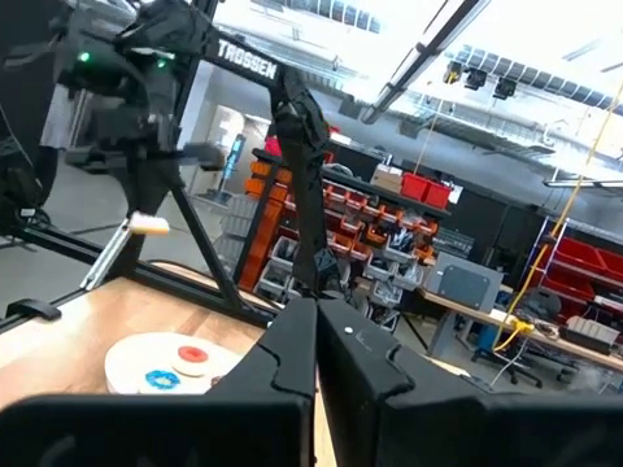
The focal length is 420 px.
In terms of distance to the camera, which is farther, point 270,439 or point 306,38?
point 306,38

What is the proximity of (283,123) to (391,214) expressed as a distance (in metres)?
1.73

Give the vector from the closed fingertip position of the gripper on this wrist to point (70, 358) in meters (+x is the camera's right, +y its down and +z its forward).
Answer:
(-0.270, 0.121, 0.335)

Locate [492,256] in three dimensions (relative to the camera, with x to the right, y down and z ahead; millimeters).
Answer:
(1718, 219, 4182)

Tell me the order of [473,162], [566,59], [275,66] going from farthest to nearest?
1. [473,162]
2. [566,59]
3. [275,66]

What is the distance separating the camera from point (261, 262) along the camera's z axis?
8.535ft

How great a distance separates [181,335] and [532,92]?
14.586 feet

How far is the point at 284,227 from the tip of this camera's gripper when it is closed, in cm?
245.7

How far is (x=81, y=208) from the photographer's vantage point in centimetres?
356.7

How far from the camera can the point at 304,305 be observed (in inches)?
3.70

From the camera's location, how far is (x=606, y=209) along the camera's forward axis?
4.57 meters

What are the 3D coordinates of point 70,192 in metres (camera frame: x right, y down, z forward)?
(-2.158, -0.367, 3.569)

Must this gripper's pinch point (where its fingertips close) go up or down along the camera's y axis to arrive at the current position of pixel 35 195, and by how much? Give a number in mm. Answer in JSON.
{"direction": "up", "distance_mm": 92}

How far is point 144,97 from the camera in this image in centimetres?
44.8

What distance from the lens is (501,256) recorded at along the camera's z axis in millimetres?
4169

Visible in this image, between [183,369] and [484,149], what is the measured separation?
4614 mm

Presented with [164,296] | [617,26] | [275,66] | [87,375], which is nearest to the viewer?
[87,375]

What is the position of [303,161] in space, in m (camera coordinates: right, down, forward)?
(-0.015, -0.111, 0.654)

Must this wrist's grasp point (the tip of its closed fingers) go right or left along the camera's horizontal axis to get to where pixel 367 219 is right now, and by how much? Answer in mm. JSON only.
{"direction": "right", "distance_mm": 302}

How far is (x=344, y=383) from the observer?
7.5 centimetres

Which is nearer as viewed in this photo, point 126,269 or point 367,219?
point 126,269

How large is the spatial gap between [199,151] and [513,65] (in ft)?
13.39

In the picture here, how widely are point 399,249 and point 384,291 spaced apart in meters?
0.24

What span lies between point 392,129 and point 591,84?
1.74 m

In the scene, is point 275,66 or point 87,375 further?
point 275,66

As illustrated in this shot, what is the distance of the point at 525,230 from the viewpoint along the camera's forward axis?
424.4 cm

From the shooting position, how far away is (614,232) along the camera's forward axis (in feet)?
14.83
